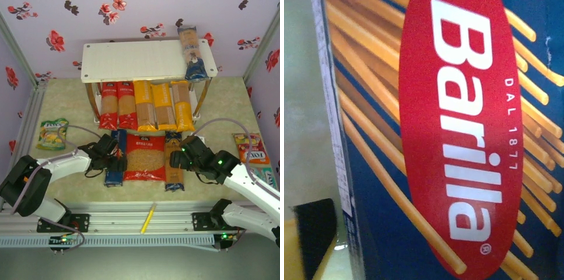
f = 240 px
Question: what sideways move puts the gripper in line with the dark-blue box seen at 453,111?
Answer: right: 0.2 centimeters

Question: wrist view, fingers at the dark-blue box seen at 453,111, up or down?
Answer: up

